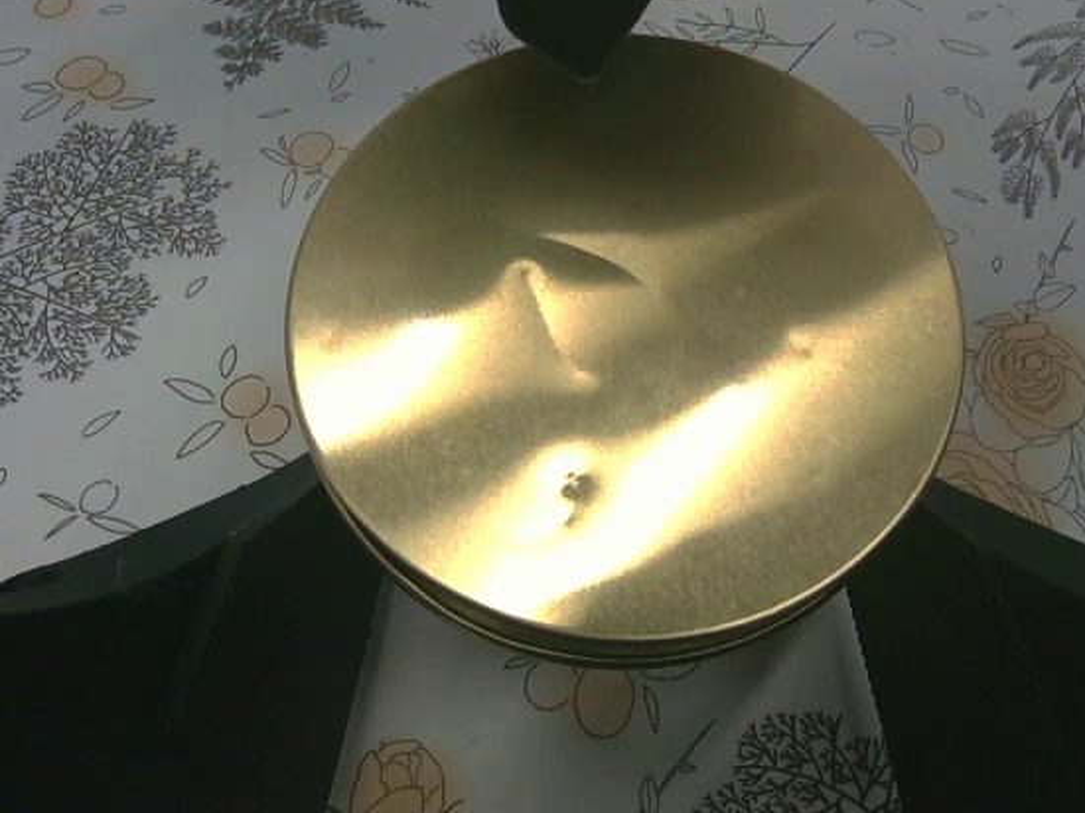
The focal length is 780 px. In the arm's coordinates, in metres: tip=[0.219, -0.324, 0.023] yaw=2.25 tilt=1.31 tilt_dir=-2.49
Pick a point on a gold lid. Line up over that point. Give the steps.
Gold lid: at (628, 330)
Where the gripper would land: (608, 440)
Offset right in the picture ≈ -0.003 m
Offset up in the picture ≈ -0.005 m, ignoring height (the point only appears above the landing spot because of the viewpoint)
Picture right, in the arm's axes = (cos(yaw), sin(yaw)) = (cos(2.25), sin(2.25)) = (-0.628, 0.778)
Picture up, in the arm's axes = (-sin(yaw), cos(yaw)) = (-0.778, -0.628)
Move = offset right × picture right + offset up × picture up = -0.003 × (-0.628, 0.778) + (-0.005) × (-0.778, -0.628) = (0.006, 0.001) m
Goal = tip + move = (0.219, -0.324) + (0.006, 0.001) = (0.225, -0.323) m
Length of the move = √(0.006² + 0.001²) = 0.006 m
Lined up already (within 0.02 m)? 0.006 < 0.02, so yes
